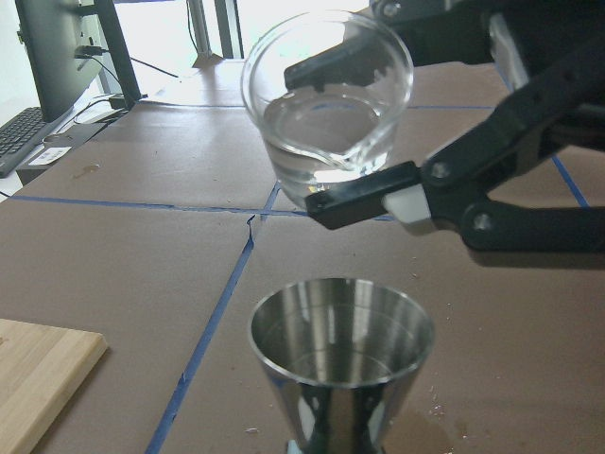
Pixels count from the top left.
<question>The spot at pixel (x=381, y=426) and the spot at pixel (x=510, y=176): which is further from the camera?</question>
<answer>The spot at pixel (x=381, y=426)</answer>
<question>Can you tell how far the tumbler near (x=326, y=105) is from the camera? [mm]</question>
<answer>145 mm</answer>
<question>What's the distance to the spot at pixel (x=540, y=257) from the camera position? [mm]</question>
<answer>117 mm</answer>
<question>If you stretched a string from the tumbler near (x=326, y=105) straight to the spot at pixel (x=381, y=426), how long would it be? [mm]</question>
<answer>141 mm</answer>
